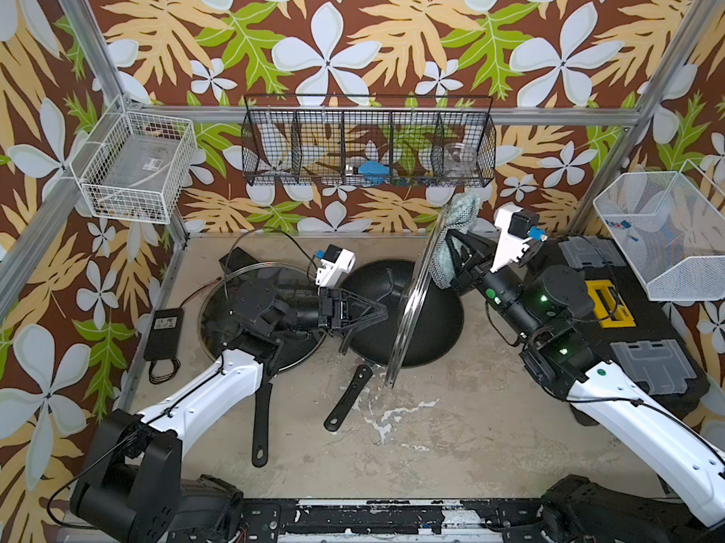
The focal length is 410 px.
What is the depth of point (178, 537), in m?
0.74
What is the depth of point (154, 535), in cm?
44.0
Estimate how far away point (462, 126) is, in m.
0.96
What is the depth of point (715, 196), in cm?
76.0
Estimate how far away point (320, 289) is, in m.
0.62
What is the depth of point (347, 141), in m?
0.99
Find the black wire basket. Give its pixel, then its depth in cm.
(347, 142), 99.3 cm
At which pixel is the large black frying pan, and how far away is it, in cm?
(268, 312), 58.0 cm
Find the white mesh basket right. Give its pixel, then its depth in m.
(685, 240), 0.834 m
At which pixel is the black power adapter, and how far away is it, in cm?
(165, 336), 100.0 cm
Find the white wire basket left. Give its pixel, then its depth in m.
(136, 167), 0.873 m
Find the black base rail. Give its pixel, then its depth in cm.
(519, 523), 75.7 cm
